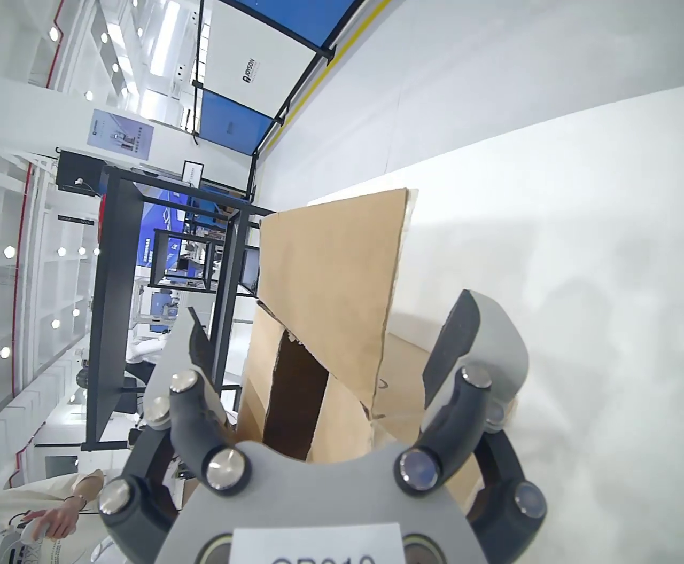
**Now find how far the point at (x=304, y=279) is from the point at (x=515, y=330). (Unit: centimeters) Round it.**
16 centimeters

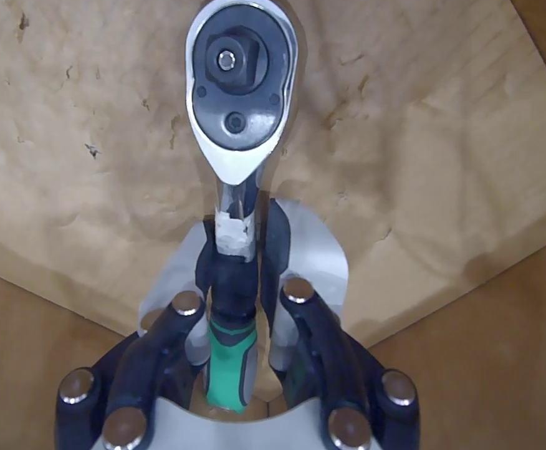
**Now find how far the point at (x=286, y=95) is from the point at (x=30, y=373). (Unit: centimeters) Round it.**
16 centimeters

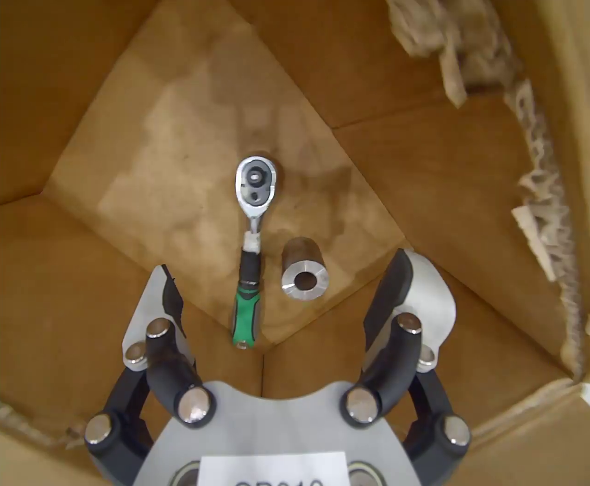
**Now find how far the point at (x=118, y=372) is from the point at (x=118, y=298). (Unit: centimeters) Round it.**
6 centimeters

